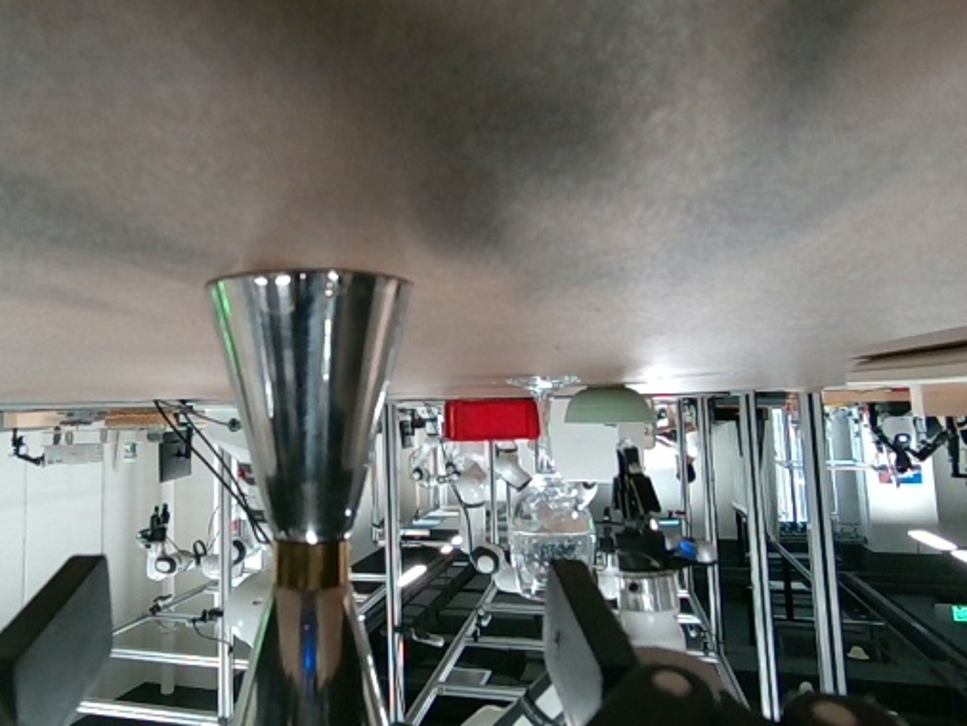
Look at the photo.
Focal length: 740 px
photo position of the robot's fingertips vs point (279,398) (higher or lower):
Lower.
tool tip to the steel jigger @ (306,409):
0.06 m.
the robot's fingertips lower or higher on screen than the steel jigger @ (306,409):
Lower.
